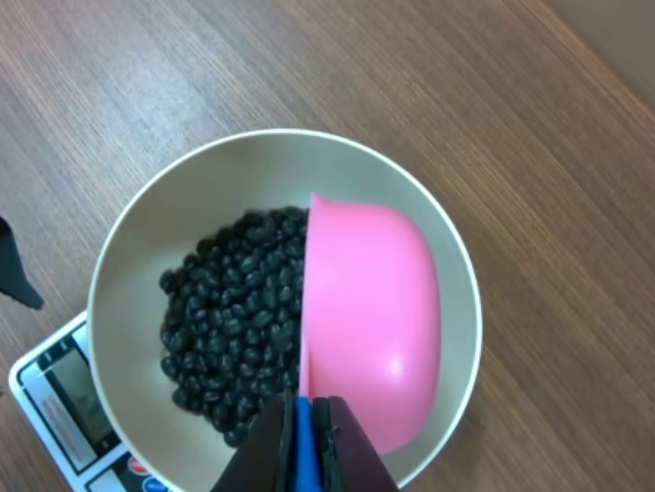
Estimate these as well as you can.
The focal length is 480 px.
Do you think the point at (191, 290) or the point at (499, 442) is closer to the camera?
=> point at (191, 290)
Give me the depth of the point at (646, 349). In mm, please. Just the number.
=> 326
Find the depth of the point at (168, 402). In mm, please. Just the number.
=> 226
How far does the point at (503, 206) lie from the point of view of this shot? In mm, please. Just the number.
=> 342
